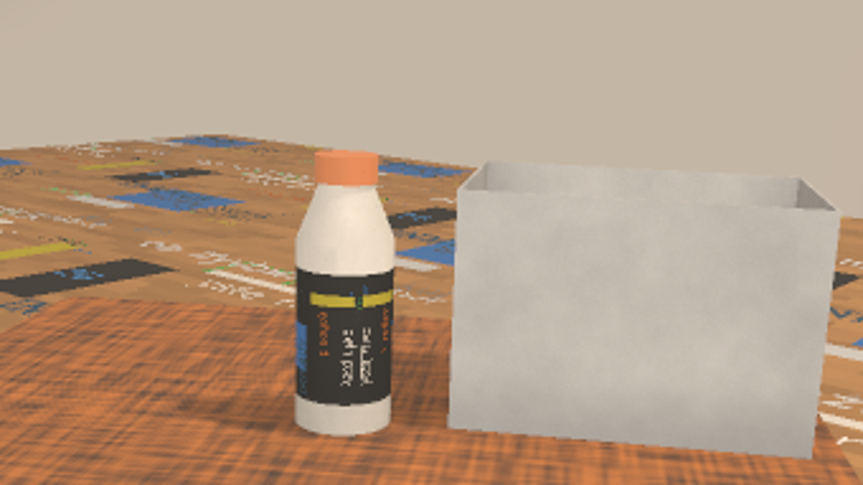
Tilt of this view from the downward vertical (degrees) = 79
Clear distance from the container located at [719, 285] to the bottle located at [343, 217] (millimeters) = 29
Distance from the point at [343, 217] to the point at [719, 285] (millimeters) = 176
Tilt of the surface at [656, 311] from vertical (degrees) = 0
